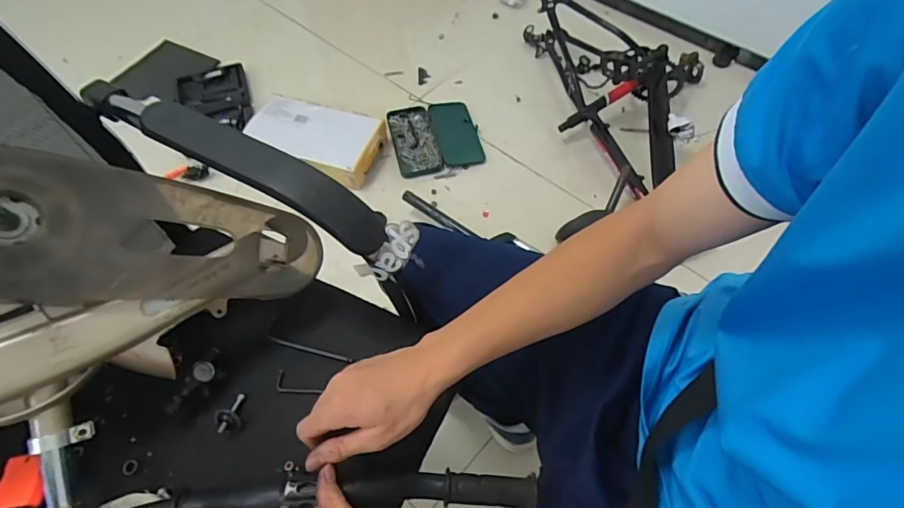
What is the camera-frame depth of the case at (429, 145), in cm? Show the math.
Opposite edges: (393, 147), (477, 130)
Physical span parallel to the image plane ≈ 24.4 cm
Apparent span = √((477 - 393)² + (147 - 130)²) = 86 px
Focal length ≈ 470 px
Distance from the camera = focal length · physical span / apparent span = 470 · 24.4 / 86 = 133.3 cm
